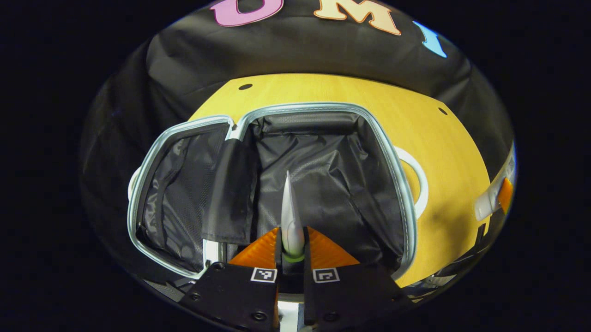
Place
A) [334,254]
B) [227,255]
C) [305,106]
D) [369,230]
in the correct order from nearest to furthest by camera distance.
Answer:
[334,254] → [227,255] → [369,230] → [305,106]

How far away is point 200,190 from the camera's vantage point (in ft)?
0.646

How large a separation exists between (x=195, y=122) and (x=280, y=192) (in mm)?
248

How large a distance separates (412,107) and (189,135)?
67.1 centimetres

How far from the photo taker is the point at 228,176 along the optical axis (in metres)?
0.175

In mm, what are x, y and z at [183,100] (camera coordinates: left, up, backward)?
(598, 417, -533)

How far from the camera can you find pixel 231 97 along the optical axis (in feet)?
1.381

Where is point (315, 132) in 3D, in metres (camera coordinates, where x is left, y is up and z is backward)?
(-0.037, 0.079, -0.269)

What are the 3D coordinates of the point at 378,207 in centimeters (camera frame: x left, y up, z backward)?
(-11.7, -6.0, -17.8)

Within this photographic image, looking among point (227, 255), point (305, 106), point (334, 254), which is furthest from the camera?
point (305, 106)

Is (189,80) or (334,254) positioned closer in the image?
(334,254)

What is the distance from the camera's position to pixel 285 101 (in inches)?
14.69

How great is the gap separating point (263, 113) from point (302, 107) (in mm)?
69

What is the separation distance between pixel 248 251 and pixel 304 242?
0.149 feet

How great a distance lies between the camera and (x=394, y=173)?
0.156 meters

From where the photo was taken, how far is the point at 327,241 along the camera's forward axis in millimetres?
107

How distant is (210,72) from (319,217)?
2.471 feet

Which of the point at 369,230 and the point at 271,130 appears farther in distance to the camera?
the point at 271,130

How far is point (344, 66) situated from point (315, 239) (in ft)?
2.064

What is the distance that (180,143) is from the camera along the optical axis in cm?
26.4

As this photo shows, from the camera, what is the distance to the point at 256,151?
0.839ft

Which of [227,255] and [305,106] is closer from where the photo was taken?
[227,255]

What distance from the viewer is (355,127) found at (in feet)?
0.818
